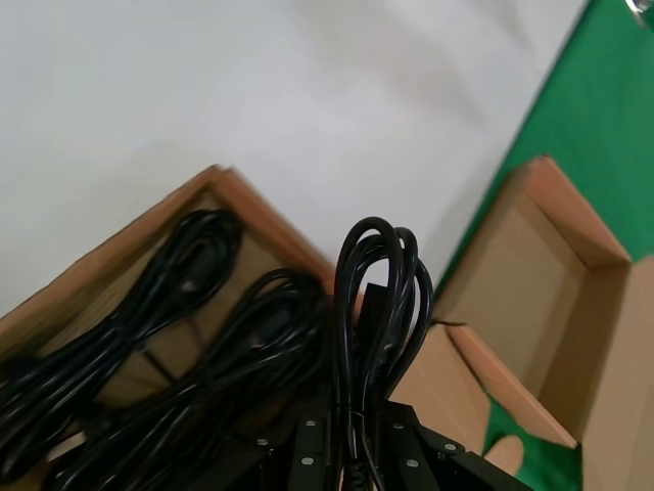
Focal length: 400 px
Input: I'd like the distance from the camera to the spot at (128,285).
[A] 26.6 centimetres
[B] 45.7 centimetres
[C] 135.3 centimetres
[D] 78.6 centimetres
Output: A
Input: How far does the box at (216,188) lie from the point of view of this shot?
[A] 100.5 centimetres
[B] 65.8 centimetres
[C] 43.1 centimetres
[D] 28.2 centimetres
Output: D
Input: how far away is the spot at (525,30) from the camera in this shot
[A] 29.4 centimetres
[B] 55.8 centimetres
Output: B
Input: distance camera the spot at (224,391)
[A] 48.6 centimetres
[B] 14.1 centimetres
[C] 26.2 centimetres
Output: C
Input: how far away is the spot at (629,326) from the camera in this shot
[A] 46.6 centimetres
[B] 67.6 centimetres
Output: A
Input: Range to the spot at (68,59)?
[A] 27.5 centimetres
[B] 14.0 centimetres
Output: A
